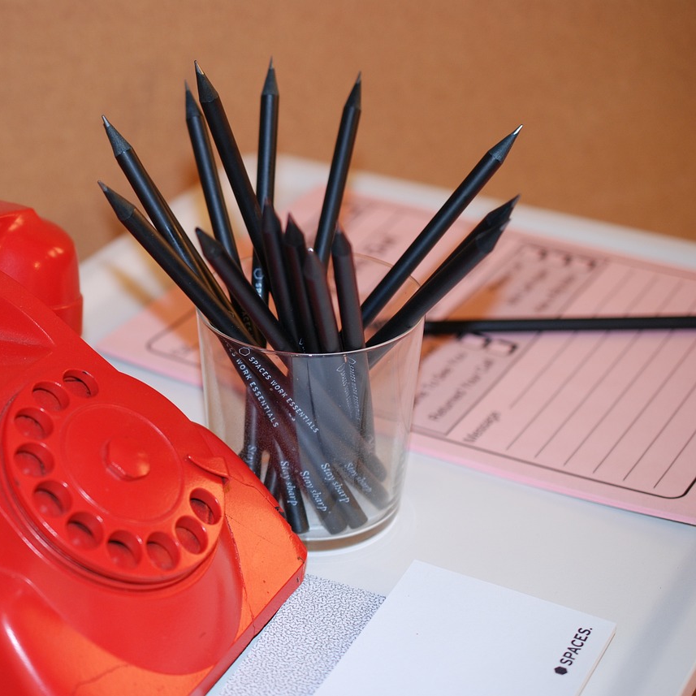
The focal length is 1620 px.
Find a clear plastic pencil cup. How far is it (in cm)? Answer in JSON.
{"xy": [319, 423], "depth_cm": 56.9}
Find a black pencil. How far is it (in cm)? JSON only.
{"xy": [234, 170], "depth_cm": 57.8}
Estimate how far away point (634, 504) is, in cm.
61.8
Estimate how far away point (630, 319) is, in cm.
72.9
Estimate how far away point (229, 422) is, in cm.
60.4
